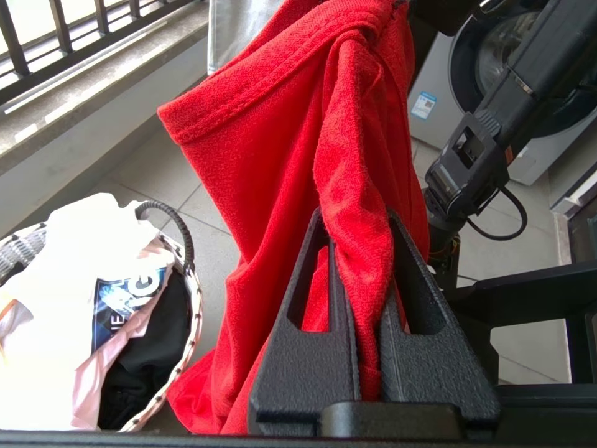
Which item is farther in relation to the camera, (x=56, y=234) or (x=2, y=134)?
(x=2, y=134)

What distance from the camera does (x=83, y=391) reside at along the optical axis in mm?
540

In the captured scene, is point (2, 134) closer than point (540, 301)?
No

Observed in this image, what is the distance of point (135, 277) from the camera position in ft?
2.10

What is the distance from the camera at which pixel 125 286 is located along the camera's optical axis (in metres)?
0.63

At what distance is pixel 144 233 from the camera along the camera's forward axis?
67.3cm

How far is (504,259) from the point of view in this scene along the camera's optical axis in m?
1.38

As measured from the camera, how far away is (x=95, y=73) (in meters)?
1.02

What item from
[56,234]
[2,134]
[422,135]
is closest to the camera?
[56,234]

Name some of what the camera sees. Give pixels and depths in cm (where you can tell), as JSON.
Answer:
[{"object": "round basket", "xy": [184, 249], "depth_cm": 66.7}, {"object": "white shirt", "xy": [76, 274], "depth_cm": 62.3}, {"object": "washing machine", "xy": [569, 118]}]

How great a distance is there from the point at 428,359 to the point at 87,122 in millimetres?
1127

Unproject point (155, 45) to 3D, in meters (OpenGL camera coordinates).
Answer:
(-0.401, 0.503, -1.159)

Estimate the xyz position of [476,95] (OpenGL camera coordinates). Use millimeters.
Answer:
(638, 461, -1415)

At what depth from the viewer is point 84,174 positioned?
1.10 m

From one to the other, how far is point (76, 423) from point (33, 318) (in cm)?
17.6

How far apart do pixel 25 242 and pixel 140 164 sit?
24.22 inches

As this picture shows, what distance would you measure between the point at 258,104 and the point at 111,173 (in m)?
1.20

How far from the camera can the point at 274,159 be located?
0.14 m
